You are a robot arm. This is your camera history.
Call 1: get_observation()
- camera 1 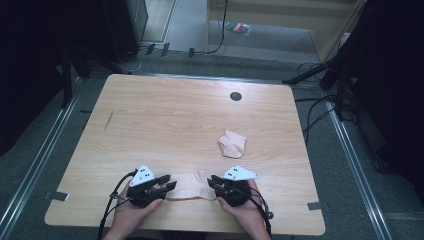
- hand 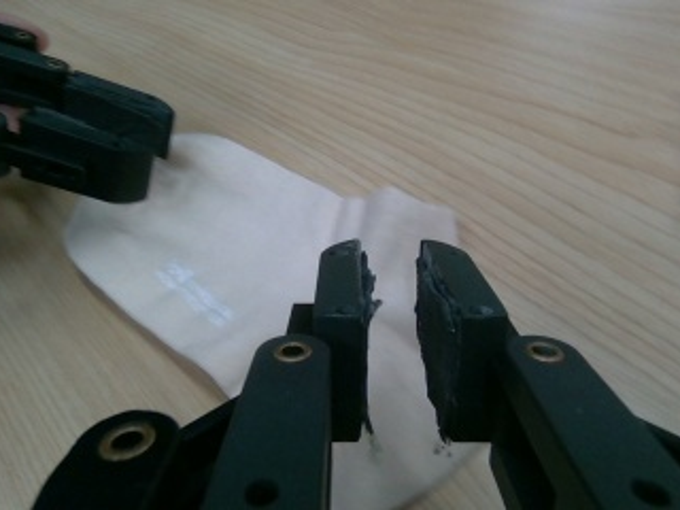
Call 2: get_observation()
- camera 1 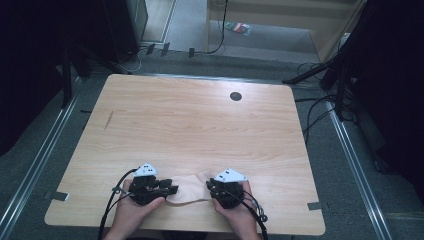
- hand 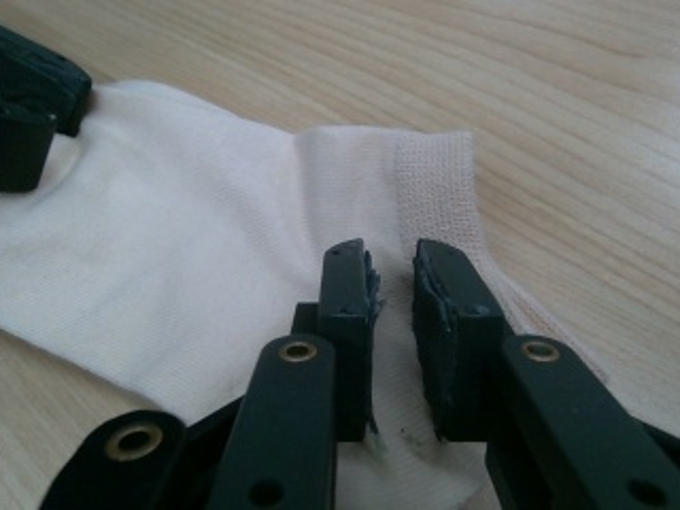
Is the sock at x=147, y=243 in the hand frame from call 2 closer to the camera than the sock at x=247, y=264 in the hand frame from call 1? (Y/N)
Y
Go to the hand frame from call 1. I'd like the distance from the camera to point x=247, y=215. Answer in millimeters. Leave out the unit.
180
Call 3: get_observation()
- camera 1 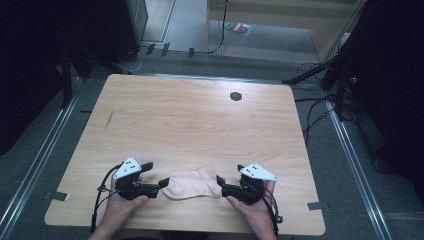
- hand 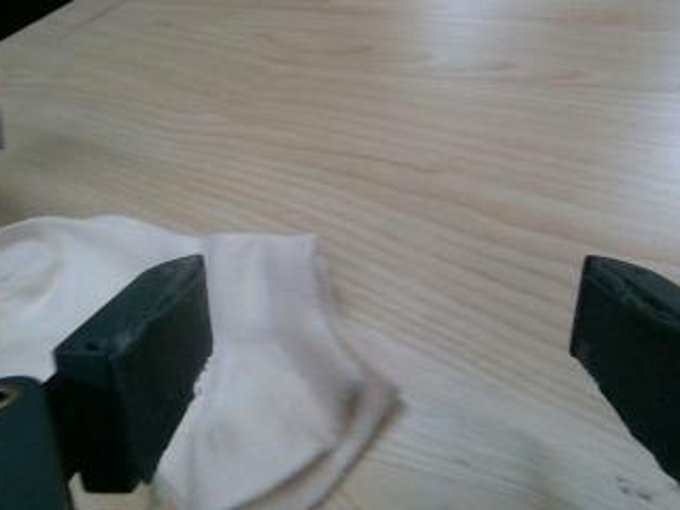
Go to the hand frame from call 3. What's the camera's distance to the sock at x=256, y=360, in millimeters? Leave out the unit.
156
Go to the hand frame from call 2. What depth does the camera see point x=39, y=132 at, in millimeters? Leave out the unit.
131
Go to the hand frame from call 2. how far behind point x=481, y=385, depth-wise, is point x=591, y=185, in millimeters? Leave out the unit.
53
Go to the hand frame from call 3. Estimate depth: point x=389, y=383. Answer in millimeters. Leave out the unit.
150
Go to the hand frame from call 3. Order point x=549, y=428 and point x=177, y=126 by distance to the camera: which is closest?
point x=549, y=428
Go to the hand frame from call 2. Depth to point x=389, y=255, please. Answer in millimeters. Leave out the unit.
99
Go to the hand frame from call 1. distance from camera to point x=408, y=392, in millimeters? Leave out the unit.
124
